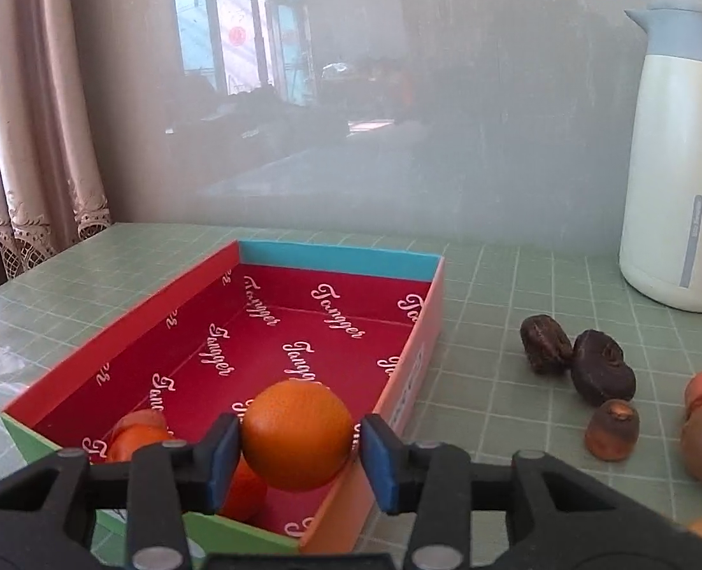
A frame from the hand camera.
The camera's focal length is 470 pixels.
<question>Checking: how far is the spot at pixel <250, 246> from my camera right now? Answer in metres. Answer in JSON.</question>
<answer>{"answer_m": 0.370}</answer>
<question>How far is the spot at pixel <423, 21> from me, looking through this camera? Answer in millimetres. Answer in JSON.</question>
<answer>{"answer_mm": 455}</answer>
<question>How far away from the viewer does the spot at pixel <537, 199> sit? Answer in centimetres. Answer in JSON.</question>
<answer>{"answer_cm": 48.5}</answer>
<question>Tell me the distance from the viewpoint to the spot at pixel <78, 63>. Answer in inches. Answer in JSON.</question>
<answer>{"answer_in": 23.3}</answer>
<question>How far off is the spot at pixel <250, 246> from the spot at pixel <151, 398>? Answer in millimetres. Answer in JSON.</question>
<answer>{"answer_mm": 146}</answer>
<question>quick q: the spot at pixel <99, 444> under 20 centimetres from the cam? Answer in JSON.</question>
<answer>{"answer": false}</answer>
